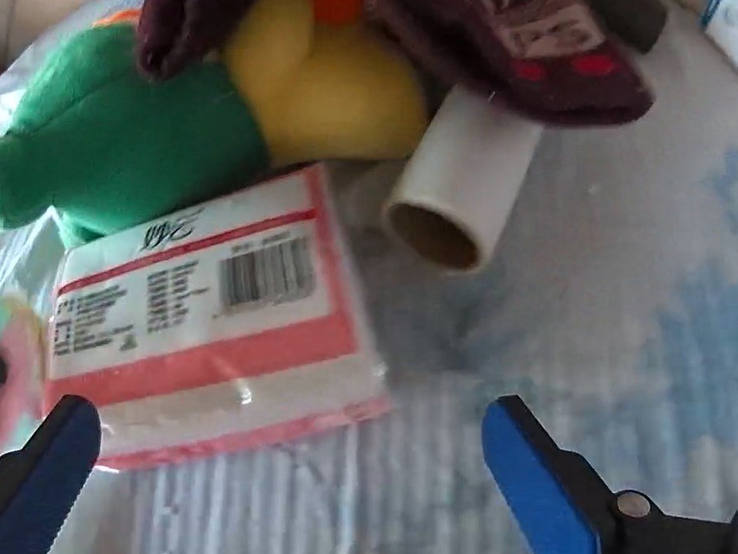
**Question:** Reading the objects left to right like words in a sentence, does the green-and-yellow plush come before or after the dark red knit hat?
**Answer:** before

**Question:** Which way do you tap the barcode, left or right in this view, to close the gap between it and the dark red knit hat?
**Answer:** right

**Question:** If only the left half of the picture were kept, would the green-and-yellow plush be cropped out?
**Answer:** no

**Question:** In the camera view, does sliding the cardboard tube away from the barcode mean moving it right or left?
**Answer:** right

